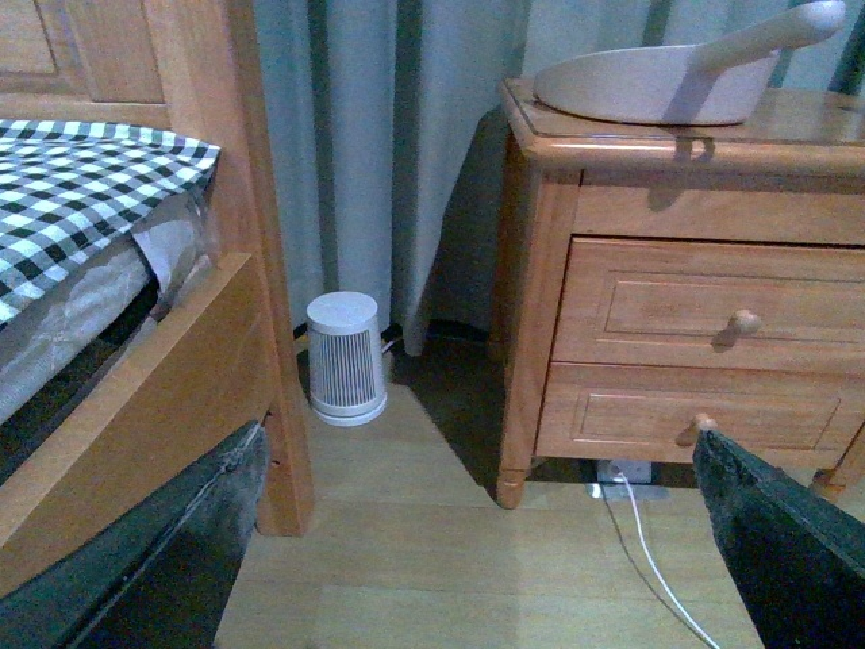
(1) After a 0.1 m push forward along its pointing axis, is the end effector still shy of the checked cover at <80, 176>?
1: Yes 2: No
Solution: 1
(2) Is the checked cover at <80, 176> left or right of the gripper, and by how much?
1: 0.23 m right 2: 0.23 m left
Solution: 2
